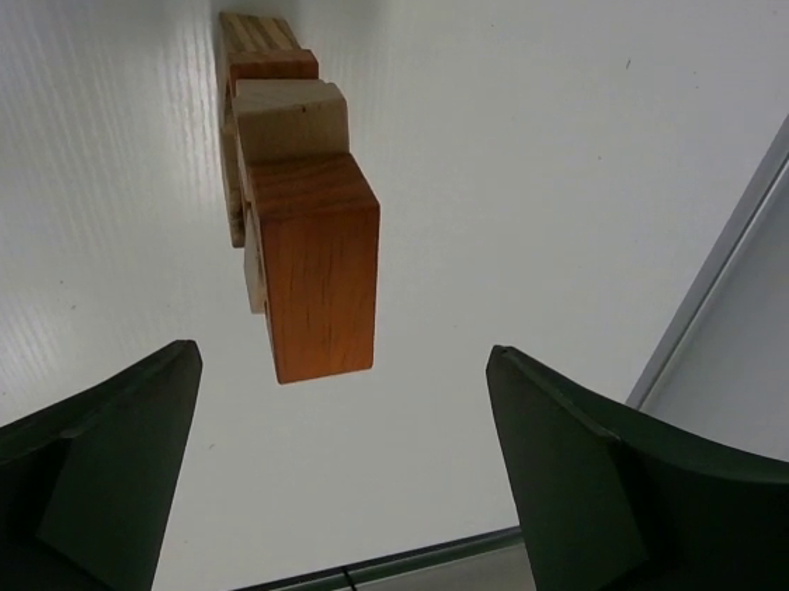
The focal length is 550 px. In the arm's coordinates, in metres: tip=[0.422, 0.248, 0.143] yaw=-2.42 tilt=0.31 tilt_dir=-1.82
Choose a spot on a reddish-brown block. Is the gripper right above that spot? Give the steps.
Reddish-brown block: at (319, 268)
Where the gripper would land: (330, 330)
Gap right in the image ≈ -0.003 m
Gap up in the image ≈ 0.022 m
Image right, in the arm's axes = (cos(yaw), sin(yaw)) = (cos(-2.42), sin(-2.42)) = (-0.751, -0.661)
Image up, in the arm's axes = (-sin(yaw), cos(yaw)) = (0.661, -0.751)
Move = gap right * image right + gap up * image up = -0.003 * (-0.751, -0.661) + 0.022 * (0.661, -0.751) = (0.017, -0.015) m
Goal = tip + move = (0.422, 0.248) + (0.017, -0.015) = (0.439, 0.233) m
Distance to move = sqrt(0.017^2 + (-0.015)^2) = 0.023 m
Lined up (within 0.02 m)? 0.023 >= 0.02, so no
